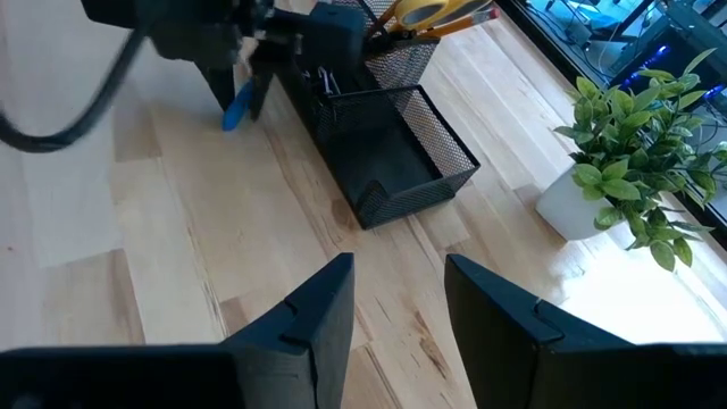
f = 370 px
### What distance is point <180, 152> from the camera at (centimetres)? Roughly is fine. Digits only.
29

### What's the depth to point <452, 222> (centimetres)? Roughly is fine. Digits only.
35

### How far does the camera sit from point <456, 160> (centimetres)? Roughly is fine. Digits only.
34

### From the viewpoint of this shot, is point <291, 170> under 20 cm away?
No.

